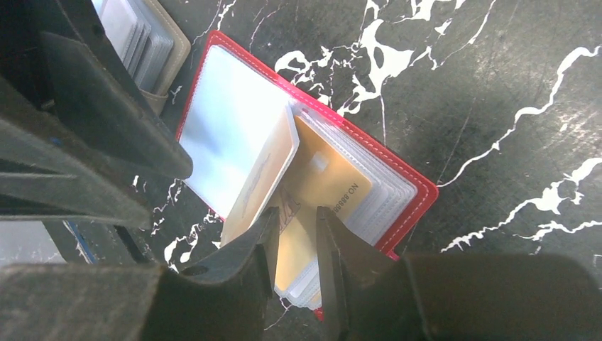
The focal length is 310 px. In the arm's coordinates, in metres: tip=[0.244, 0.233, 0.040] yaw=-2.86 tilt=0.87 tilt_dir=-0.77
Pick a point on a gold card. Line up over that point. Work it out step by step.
Gold card: at (322, 181)
Spot straight below the gripper: (304, 209)
Error right in the picture ≈ 0.010 m
Error up in the picture ≈ 0.015 m
Picture right, in the arm's axes = (cos(yaw), sin(yaw)) = (cos(-2.86), sin(-2.86)) = (-0.961, -0.278)
Picture up, in the arm's axes = (-sin(yaw), cos(yaw)) = (0.278, -0.961)
Move = error right × picture right + error up × picture up = 0.010 × (-0.961, -0.278) + 0.015 × (0.278, -0.961) = (-0.005, -0.017) m
New position = tip + move = (0.244, 0.233) + (-0.005, -0.017) = (0.239, 0.216) m
Length of the move = √((-0.005)² + (-0.017)²) = 0.018 m
Lined up already (within 0.02 m)? 0.018 < 0.02, so yes
